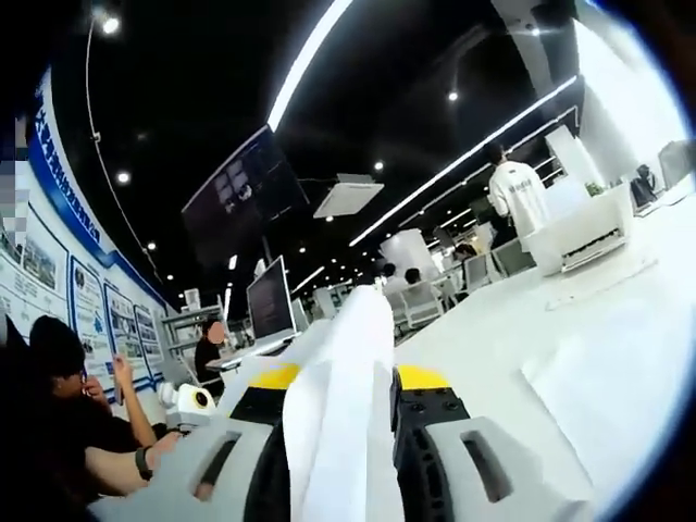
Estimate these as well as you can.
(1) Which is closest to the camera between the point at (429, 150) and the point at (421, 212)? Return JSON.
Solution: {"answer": "point at (429, 150)"}
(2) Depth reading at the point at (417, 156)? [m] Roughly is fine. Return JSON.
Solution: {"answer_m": 3.5}
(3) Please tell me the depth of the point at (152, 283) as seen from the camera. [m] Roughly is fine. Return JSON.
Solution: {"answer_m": 3.5}
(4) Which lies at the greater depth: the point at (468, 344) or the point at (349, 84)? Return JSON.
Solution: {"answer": "point at (349, 84)"}
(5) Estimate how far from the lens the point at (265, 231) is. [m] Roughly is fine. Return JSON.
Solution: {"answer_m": 0.8}
